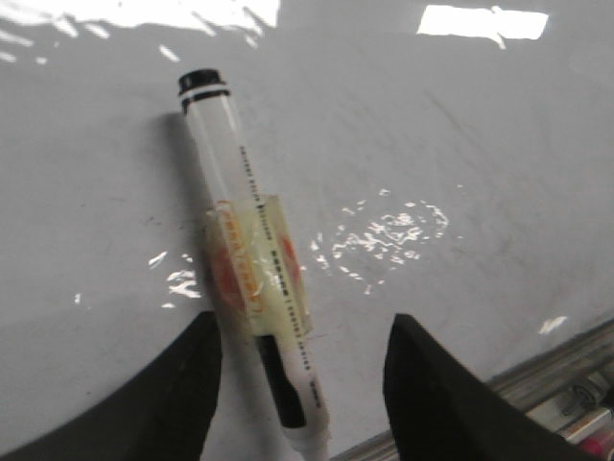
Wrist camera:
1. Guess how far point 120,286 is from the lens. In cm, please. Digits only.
14.4
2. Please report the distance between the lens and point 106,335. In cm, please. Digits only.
14.1
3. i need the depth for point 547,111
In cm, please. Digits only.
26.4
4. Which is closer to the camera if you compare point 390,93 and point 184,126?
point 184,126
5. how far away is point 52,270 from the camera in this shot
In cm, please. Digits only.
13.6
